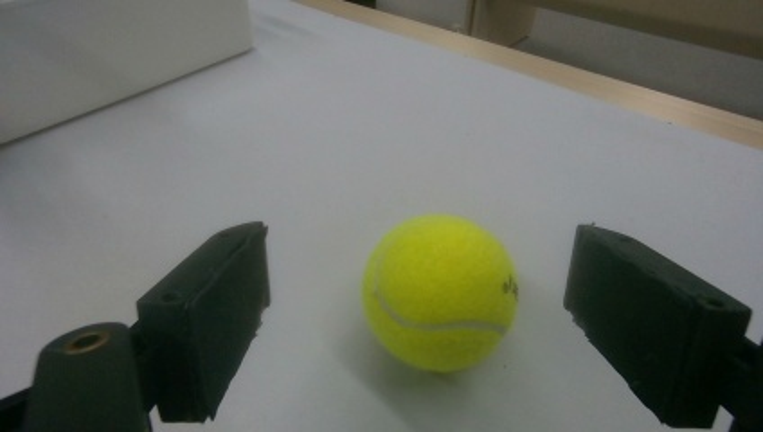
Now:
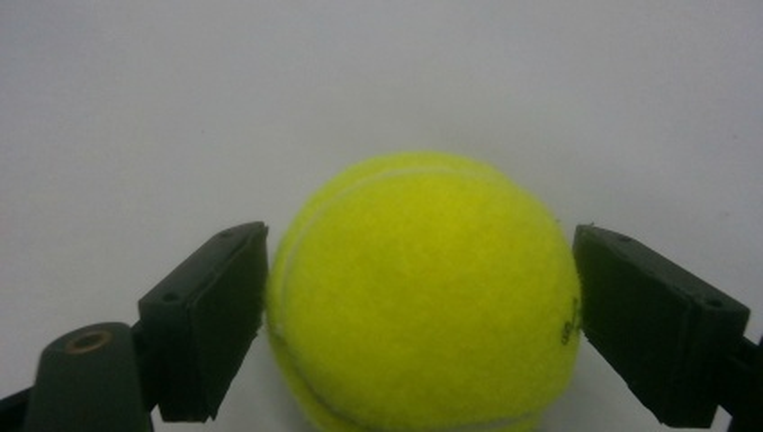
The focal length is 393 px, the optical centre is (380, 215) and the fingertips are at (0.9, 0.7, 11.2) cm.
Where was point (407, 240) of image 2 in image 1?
[435, 241]
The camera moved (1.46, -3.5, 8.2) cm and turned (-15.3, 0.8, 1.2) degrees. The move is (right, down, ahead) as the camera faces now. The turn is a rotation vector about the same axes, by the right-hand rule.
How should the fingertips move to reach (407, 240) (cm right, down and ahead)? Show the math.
Match in image 1: (435, 241)
Lens distortion: small
With the camera's turn undone = (435, 241) rotated by (15.3, -0.8, -1.2) degrees = (430, 134)
Parallax in y = 134 - 240 = -106 px
Pixels from centre = 134 - 215 = -81 px
Depth = (focal length * move down - pixels from centre * move ahead) / parallax = (393 * (-3.5) - (-81) * 8.2) / (-106) = (-1375.5 - (-664.2)) / (-106) = -711.3 / (-106) = 6.7 cm
Right of the camera = (x - centre x) * depth / focal length = (407 - 380) * 6.7 / 393 = 0.5 cm
Down from the camera = (y - centre y) * depth / focal length = (240 - 215) * 6.7 / 393 = 0.4 cm
Offset = (right, down, depth) - fingertips = (0.5, 0.4, 6.7) - (0.9, 0.7, 11.2) = (-0.4, -0.3, -4.5) cm
Between the fingers? maybe
